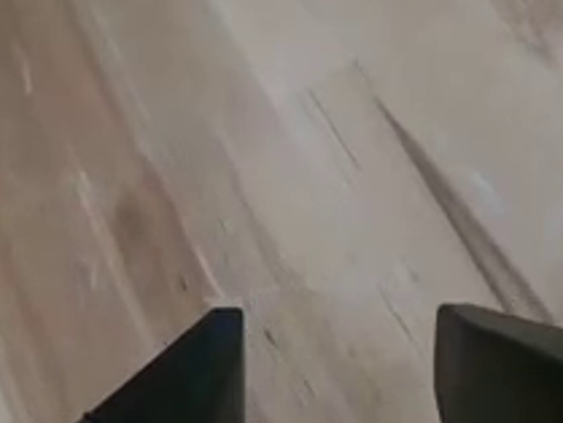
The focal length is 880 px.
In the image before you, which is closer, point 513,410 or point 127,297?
point 513,410

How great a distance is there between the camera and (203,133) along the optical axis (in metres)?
0.19

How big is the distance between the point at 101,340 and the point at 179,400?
111 millimetres

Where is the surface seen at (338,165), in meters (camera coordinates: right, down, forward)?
(0.011, -0.010, 0.180)

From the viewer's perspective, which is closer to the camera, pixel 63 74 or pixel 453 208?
pixel 453 208

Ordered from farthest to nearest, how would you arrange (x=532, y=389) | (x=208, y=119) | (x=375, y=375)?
(x=208, y=119)
(x=375, y=375)
(x=532, y=389)

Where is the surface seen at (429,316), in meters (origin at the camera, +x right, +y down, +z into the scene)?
(0.028, 0.020, 0.169)

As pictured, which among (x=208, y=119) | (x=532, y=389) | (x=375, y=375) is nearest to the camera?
(x=532, y=389)

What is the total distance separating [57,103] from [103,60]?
1.5 centimetres

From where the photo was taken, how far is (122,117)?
196 mm

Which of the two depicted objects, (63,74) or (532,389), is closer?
(532,389)

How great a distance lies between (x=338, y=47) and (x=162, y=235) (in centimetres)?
5.5

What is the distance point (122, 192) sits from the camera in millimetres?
191

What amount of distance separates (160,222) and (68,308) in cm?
2.7

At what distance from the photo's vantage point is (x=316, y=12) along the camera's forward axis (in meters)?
0.19

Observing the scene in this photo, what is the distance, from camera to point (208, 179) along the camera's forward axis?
0.19 m

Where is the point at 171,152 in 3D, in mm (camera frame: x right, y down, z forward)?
(-24, -13, 191)

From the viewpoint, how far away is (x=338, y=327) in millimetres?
173

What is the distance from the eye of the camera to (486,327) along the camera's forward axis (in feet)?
0.31

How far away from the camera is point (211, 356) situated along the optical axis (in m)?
0.09

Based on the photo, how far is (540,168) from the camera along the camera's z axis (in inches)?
6.70
